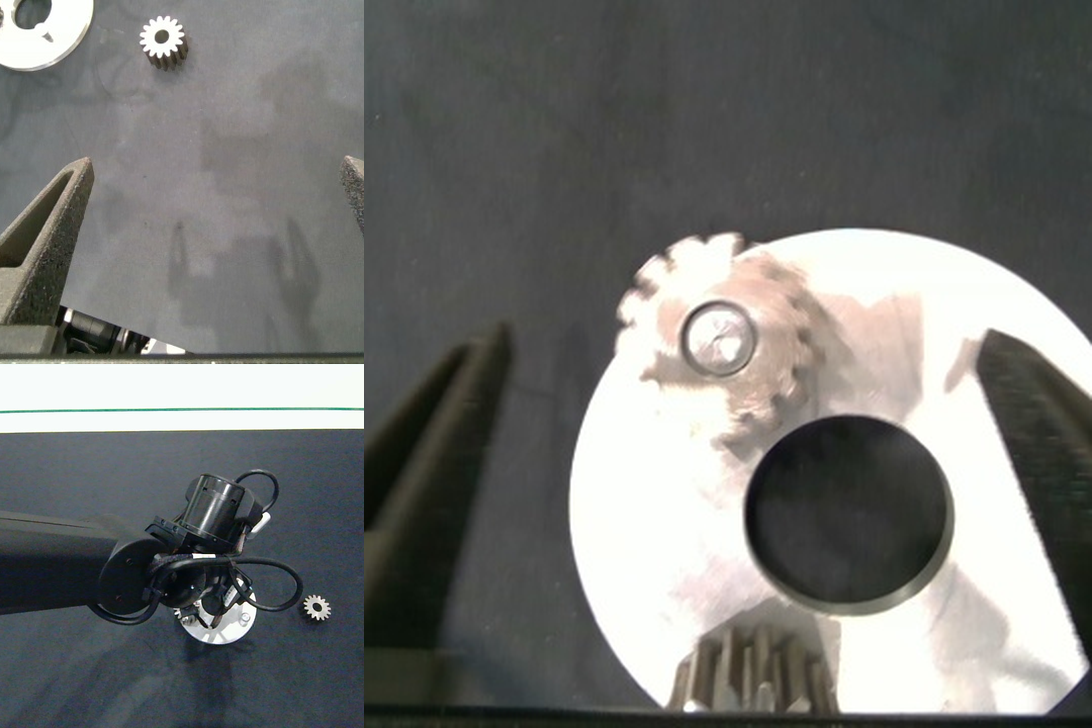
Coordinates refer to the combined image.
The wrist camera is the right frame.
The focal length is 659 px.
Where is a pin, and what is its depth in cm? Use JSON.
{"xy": [717, 339], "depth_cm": 14.1}
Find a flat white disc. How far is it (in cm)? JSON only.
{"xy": [648, 547], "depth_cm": 16.4}
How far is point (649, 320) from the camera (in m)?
0.150
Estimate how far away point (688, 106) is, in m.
0.161
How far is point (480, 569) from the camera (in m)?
0.176
